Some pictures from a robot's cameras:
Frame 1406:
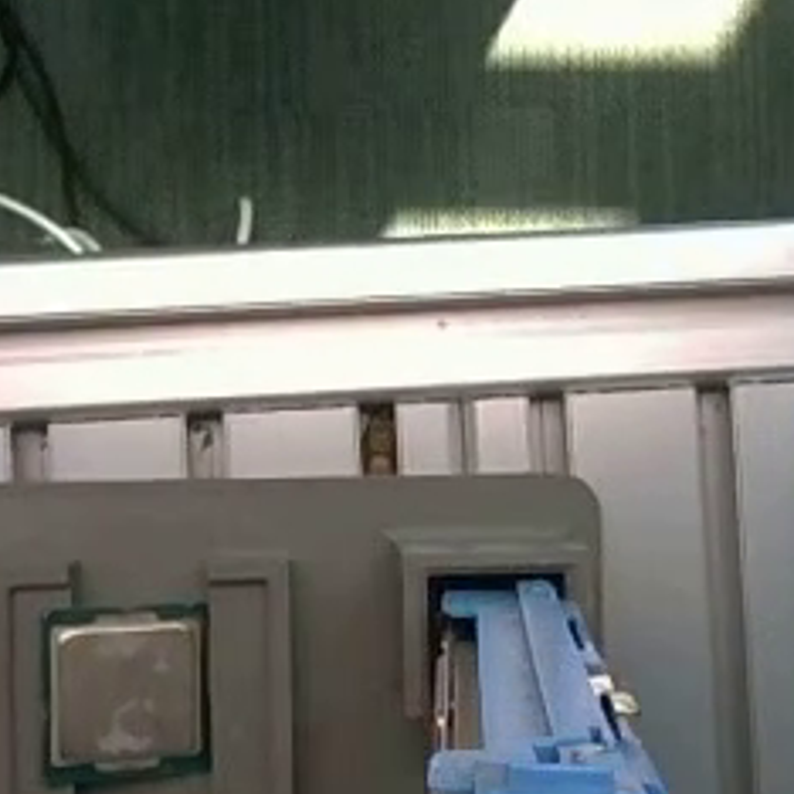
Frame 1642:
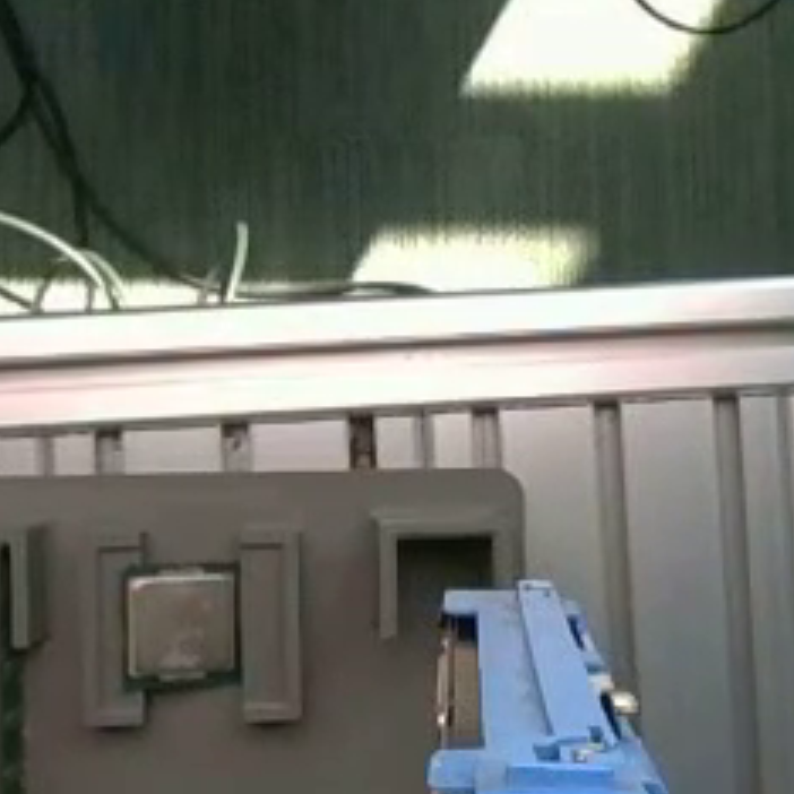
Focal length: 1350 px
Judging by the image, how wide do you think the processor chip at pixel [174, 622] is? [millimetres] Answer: 33
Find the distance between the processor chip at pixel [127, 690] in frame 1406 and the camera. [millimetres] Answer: 291
